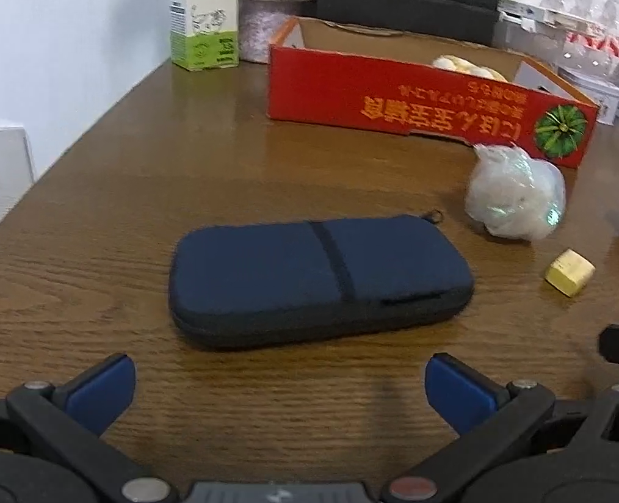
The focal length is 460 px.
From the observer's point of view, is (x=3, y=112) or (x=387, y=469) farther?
(x=3, y=112)

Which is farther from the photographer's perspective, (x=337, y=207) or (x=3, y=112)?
(x=3, y=112)

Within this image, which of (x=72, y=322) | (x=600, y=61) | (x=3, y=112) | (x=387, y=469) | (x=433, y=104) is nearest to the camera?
(x=387, y=469)

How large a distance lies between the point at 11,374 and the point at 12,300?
0.051 metres

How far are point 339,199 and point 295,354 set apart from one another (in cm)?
13.8

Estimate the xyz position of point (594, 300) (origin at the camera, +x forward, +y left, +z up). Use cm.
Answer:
(24.0, -17.6, -3.0)

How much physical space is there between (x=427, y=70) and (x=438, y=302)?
250 mm

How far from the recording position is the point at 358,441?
0.161 meters

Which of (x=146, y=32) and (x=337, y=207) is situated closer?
(x=337, y=207)

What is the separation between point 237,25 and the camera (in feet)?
1.785

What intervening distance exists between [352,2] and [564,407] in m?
0.587

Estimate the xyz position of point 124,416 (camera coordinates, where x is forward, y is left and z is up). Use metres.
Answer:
(0.157, 0.071, -0.064)

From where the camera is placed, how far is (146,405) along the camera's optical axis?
0.163 m

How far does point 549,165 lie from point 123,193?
283mm

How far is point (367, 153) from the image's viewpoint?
369 millimetres

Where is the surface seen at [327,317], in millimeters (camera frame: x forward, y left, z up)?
(186, -7, -27)

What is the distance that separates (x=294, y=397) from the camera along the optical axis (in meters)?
0.175

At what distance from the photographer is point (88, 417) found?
10.3cm

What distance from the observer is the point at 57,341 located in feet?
0.593

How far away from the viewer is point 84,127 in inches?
30.08

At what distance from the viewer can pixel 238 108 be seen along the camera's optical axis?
43.7cm

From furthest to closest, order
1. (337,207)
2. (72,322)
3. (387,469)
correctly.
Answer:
(337,207) → (72,322) → (387,469)
